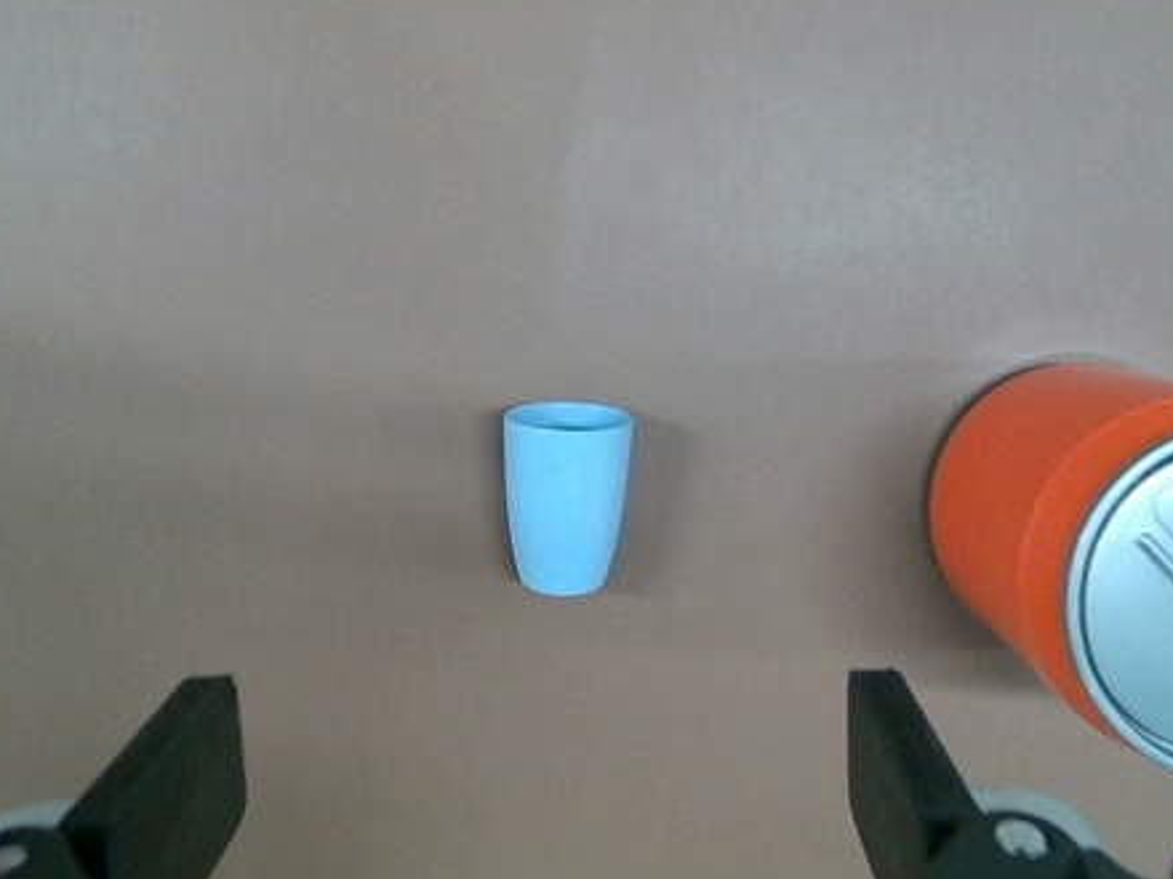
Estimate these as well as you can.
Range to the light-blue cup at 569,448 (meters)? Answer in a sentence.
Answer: The range from the camera to the light-blue cup at 569,448 is 0.600 meters.
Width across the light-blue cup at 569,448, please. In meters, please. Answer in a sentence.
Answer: The physical width of the light-blue cup at 569,448 comes out to 0.069 meters.
